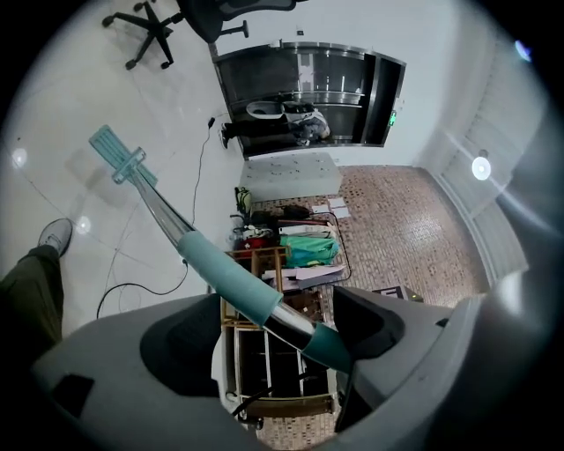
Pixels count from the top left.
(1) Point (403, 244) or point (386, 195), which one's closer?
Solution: Point (403, 244), it seems.
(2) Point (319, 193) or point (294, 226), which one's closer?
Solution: Point (294, 226), it seems.
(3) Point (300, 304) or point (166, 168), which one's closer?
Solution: Point (166, 168), it seems.
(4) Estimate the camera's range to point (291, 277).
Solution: It's 4.8 feet away.
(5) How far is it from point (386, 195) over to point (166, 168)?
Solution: Looks like 11.3 feet.
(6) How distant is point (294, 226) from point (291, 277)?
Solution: Estimated: 2.0 feet.
